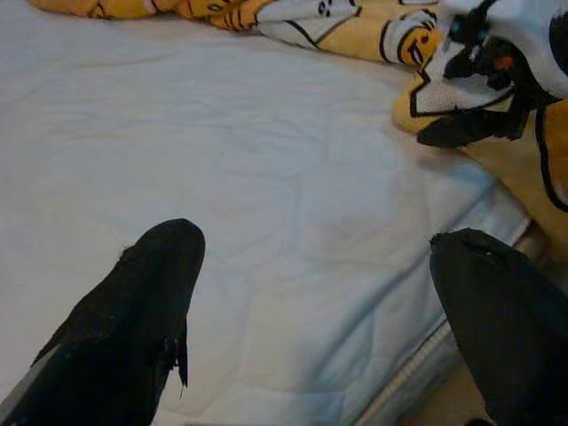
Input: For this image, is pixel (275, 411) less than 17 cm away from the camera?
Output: No.
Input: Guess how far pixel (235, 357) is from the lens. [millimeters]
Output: 273
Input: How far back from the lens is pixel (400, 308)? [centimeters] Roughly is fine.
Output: 30
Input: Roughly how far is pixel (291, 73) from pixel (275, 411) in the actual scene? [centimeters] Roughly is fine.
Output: 39
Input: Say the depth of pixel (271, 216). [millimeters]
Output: 343
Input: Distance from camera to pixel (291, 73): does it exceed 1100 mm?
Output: No.
